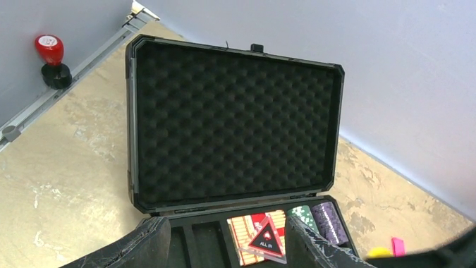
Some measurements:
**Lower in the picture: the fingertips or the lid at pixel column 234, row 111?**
the fingertips

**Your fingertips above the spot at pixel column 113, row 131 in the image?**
no

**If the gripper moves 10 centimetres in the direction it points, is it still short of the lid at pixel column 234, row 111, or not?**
yes

